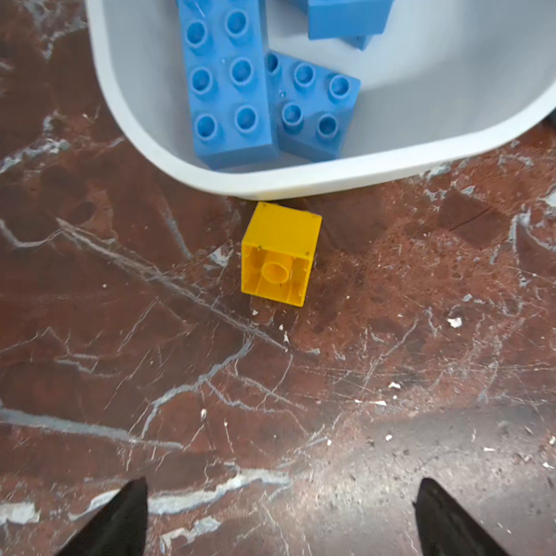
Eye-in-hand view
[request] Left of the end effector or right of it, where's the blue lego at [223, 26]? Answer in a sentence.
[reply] Measured against the claw, the blue lego at [223, 26] lies left.
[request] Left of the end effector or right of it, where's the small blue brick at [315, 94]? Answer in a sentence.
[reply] Measured against the claw, the small blue brick at [315, 94] lies right.
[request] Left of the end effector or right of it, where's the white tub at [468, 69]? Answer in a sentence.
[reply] Measured against the claw, the white tub at [468, 69] lies right.
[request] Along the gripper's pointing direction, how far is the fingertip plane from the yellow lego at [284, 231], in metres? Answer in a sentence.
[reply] The gripper's remaining advance to be level with the yellow lego at [284, 231] is 0.089 metres.
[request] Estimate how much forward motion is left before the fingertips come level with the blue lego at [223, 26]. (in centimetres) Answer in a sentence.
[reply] Along the tool axis, the blue lego at [223, 26] sits beyond the tool tip by 9.5 centimetres.
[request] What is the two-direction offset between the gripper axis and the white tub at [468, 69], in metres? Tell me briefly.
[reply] Go 0.087 metres to the right and 0.107 metres up.
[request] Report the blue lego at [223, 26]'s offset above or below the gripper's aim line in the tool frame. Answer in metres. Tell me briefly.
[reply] You'd move 0.117 metres up.
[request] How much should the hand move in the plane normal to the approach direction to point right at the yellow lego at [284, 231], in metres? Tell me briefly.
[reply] Shift 0.002 metres to the right and 0.046 metres up.
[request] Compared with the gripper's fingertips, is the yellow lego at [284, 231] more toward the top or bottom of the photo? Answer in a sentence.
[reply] The yellow lego at [284, 231] is closer to the top edge than the gripper's fingertips.
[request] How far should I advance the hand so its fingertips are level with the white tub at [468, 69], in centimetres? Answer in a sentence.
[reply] The along-axis distance from the fingertips to the white tub at [468, 69] works out to 12.4 centimetres.
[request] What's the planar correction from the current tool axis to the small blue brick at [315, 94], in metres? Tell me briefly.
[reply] It's 0.016 metres to the right and 0.097 metres up.
